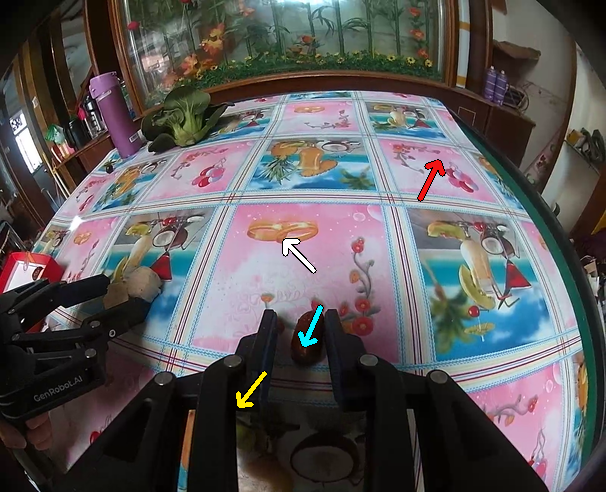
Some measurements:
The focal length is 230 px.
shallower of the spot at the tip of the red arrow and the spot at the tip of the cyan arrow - the spot at the tip of the cyan arrow
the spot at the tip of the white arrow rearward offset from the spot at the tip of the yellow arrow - 0.10 m
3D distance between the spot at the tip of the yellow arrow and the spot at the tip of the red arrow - 0.30 m
